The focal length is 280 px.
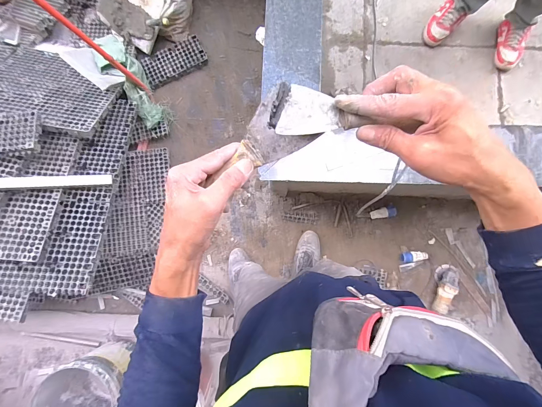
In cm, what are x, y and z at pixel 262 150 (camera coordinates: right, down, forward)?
(-1.0, -5.9, 31.2)

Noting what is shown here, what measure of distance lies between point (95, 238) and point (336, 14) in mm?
1494

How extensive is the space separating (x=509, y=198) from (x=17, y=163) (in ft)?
4.902

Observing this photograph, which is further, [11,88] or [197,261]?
[11,88]

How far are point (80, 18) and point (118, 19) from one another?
30.3 centimetres

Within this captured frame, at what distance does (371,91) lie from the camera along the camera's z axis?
294 millimetres

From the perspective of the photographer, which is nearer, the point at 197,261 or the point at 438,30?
the point at 197,261

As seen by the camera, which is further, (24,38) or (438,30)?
(24,38)

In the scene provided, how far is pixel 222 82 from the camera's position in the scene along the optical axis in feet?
5.035

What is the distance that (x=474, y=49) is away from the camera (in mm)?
1382

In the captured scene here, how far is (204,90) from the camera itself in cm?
153.4

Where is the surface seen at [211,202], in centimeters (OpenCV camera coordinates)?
(-5.8, -0.1, 27.6)

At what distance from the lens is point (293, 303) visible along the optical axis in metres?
0.409

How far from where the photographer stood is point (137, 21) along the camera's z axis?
145.2 centimetres

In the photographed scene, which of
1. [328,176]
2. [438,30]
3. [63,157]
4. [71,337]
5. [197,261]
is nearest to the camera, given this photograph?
[197,261]

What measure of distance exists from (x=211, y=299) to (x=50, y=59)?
1436 millimetres

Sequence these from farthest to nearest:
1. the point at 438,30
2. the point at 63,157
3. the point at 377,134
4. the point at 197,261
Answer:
the point at 438,30 → the point at 63,157 → the point at 197,261 → the point at 377,134

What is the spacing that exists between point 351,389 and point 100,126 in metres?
1.399

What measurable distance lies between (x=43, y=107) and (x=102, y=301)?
0.942 m

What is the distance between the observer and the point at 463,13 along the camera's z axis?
4.154ft

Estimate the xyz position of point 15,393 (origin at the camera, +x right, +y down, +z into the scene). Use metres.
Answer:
(-1.297, 0.966, 1.430)

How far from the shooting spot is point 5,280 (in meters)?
1.048

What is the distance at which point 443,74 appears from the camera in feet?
4.354
